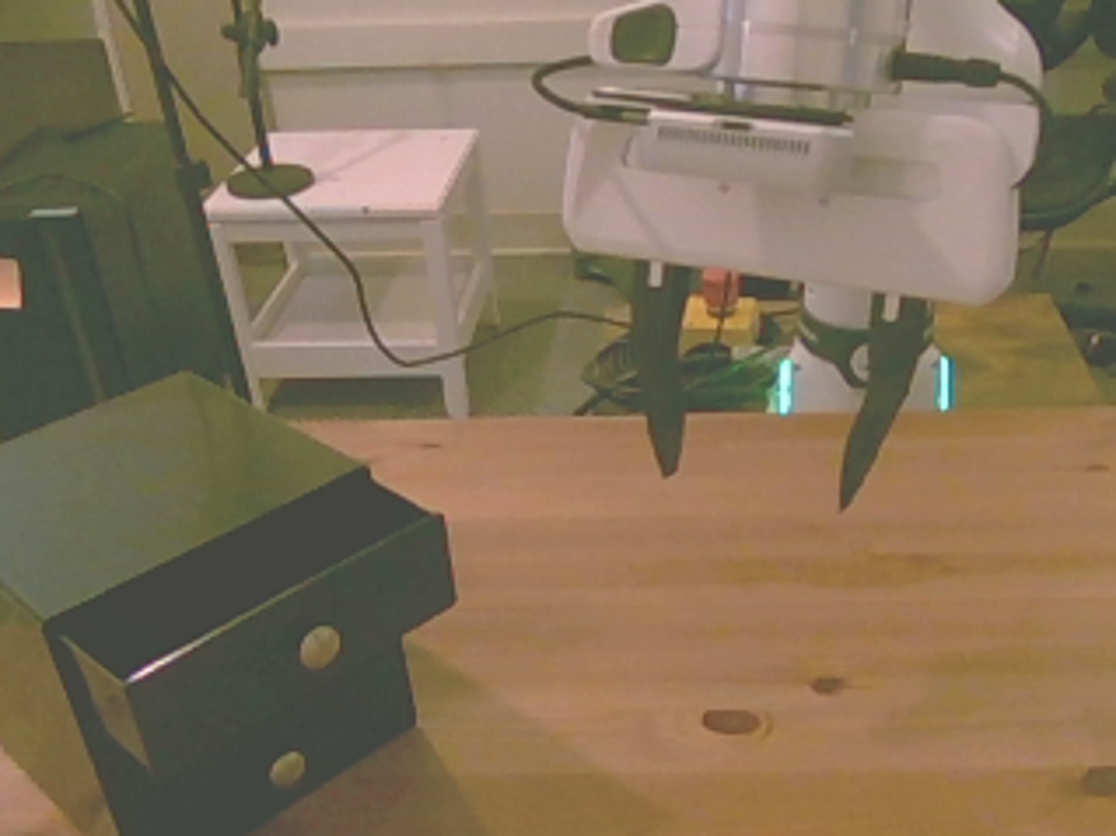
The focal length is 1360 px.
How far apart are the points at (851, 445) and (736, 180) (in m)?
0.127
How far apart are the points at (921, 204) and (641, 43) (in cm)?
13.6
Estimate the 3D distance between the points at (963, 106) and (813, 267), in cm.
8.9
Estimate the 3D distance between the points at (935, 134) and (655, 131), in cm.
12.4
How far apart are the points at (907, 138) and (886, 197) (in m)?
0.025
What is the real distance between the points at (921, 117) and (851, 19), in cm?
4.8
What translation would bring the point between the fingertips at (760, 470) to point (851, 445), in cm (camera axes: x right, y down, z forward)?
3.8, -1.0, -3.3
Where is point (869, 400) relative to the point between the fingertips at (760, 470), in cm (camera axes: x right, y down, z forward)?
4.5, -2.9, -4.2
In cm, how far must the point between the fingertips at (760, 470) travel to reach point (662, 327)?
8.1
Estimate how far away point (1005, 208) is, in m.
0.545
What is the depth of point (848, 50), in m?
0.536
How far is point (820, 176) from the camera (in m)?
0.572
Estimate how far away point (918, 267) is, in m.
0.563
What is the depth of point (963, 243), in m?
0.553
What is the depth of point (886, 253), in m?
0.567
